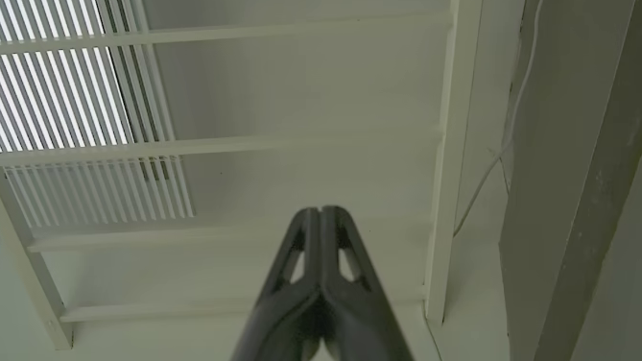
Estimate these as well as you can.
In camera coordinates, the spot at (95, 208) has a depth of 1.068 metres.
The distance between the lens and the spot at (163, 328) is 1.057 metres.
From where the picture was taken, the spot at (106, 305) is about 1.046 metres away.
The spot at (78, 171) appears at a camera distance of 1.011 metres.
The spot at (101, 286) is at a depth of 1.065 metres.
